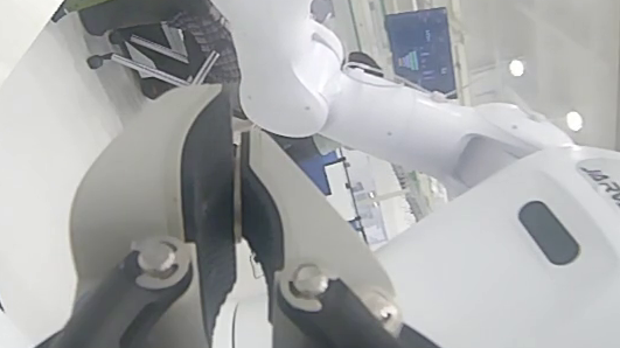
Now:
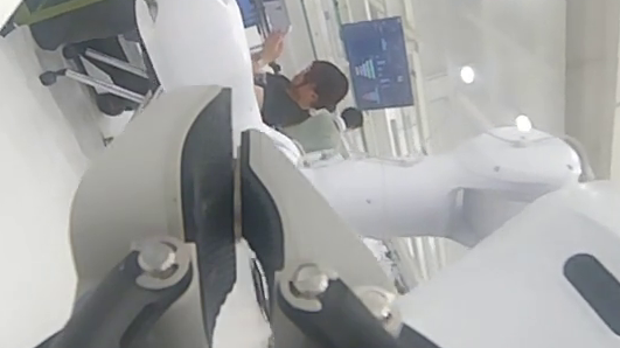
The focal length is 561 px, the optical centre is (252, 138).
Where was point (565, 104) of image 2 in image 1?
[618, 100]
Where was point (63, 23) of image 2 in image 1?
[110, 10]
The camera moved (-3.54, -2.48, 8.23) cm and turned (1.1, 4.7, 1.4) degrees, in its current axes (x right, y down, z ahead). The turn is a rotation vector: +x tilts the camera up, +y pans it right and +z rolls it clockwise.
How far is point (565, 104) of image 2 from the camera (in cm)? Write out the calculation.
Match in image 1: (618, 100)
Lens distortion: too large to triangulate
Depth ≈ 482.2 cm
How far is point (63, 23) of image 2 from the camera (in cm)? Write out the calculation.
Match in image 1: (110, 10)
Lens distortion: small
With the camera's turn undone = (110, 10) rotated by (-1.1, -4.7, -1.4) degrees = (58, 22)
Parallax in x = 58 - 63 = -5 px, too small to triangulate
Depth ≈ 212.9 cm
